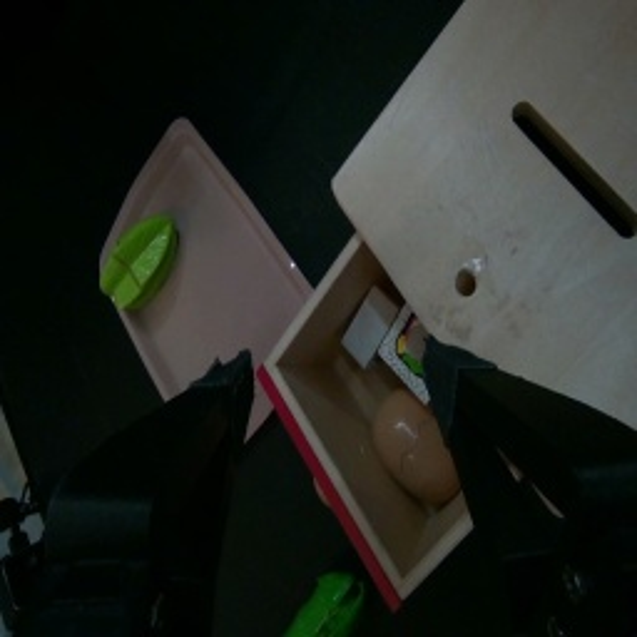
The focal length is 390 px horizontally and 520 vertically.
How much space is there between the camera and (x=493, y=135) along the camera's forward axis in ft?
0.562

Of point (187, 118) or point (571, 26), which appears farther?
point (187, 118)

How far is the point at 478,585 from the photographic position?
249mm

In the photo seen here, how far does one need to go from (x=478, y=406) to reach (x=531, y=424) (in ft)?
0.072

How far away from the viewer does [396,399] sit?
241 mm

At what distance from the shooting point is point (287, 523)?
0.307m

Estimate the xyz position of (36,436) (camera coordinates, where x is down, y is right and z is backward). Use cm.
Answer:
(10.3, -32.5, -44.2)

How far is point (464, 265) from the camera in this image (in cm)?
17.2

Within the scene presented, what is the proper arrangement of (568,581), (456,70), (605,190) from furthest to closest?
1. (456,70)
2. (605,190)
3. (568,581)

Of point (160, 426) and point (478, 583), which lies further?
point (478, 583)

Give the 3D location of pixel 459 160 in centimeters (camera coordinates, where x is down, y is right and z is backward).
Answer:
(-5.3, 6.3, -17.6)

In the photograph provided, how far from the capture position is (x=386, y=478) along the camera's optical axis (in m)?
0.232

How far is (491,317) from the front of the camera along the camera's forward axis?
16.6 centimetres

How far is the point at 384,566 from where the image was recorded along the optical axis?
18.5 centimetres

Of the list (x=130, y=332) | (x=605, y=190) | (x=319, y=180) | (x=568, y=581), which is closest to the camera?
(x=568, y=581)

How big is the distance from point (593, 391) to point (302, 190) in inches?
9.61

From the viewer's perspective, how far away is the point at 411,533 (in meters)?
0.214

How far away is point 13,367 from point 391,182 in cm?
50.8

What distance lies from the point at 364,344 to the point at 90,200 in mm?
373

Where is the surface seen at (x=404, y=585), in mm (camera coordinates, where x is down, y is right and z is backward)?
(94, 39, -181)

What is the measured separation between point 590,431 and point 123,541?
94 millimetres

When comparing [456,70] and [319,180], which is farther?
[319,180]

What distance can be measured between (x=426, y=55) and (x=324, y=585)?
257mm
